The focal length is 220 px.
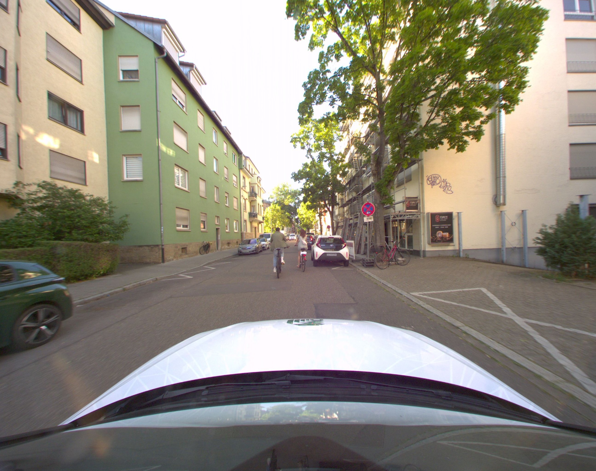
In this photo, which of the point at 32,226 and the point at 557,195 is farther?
the point at 557,195

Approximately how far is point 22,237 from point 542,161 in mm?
22422

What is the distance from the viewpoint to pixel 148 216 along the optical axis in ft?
43.9

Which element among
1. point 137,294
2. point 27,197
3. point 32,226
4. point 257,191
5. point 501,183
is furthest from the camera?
point 257,191

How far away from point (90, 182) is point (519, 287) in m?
18.7

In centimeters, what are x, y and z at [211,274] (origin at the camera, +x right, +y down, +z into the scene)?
(-408, 177, 1000)

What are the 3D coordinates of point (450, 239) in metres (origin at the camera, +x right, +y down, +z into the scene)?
(7.49, 0.26, 11.30)

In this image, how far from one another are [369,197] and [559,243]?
1278 cm

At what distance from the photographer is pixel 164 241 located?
13929 millimetres

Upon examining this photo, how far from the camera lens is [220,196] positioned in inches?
945

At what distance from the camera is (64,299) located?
3.83 meters

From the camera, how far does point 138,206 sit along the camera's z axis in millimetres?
13411

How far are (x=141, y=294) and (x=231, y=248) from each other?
20.5m

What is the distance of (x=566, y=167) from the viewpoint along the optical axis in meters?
11.6

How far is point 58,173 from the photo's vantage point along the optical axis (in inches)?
423

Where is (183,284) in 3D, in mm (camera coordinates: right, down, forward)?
(-4206, 1756, 7917)

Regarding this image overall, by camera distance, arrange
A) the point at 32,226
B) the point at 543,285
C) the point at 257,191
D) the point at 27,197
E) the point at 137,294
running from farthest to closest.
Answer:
the point at 257,191 > the point at 27,197 > the point at 32,226 > the point at 137,294 > the point at 543,285

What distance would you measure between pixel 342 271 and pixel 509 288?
16.8ft

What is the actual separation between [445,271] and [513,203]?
757 centimetres

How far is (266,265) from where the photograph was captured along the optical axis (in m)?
11.6

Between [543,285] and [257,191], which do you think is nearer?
[543,285]

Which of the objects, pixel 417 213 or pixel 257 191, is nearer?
pixel 417 213

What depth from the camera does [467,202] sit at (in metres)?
11.6
